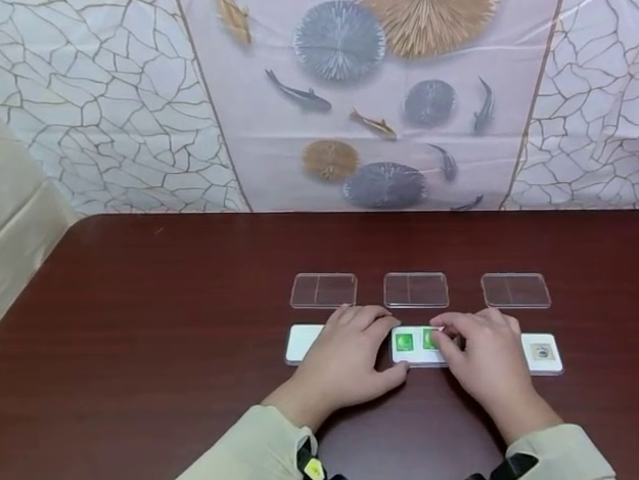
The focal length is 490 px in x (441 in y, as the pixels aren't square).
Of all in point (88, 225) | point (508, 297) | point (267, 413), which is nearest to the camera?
point (267, 413)

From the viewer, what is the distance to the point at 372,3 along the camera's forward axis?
48.6cm

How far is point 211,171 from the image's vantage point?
0.73 m

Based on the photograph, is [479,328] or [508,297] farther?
[508,297]

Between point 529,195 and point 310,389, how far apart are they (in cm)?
43.8

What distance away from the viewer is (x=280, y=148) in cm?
67.0

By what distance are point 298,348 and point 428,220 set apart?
31.6 cm

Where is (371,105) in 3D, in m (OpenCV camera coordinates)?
(0.062, -0.181, 0.586)

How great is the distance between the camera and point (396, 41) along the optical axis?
51.3cm

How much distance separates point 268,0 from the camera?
0.50 m

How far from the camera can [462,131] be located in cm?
60.2

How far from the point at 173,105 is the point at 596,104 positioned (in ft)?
1.69

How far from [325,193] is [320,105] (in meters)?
0.17

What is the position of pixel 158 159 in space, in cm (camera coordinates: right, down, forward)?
(-21.9, -12.3, 71.0)

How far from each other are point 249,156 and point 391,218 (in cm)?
24.9

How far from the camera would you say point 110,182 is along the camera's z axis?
770mm

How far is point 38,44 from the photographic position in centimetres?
58.0

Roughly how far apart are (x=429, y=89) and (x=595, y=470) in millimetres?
453

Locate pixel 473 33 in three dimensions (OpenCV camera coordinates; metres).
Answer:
(0.164, -0.245, 0.499)

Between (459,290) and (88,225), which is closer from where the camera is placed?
(459,290)

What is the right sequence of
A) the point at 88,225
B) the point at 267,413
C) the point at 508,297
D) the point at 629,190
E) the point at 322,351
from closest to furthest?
the point at 267,413 → the point at 322,351 → the point at 508,297 → the point at 629,190 → the point at 88,225

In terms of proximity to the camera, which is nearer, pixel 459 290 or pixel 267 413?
pixel 267 413

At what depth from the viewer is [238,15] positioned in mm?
514
